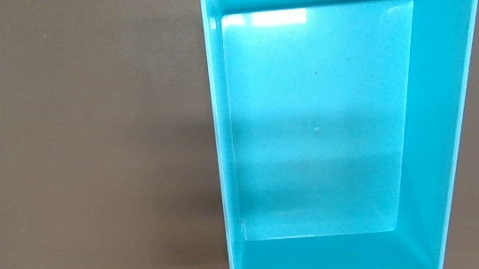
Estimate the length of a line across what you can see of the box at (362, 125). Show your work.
Physical size ≈ 24.4 cm
Endpoints: (215, 134), (461, 119)
Size in pixels = √((461 - 215)² + (134 - 119)²) = 246 px
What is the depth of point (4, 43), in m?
0.414
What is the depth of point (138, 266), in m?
0.509
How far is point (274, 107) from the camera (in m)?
0.428
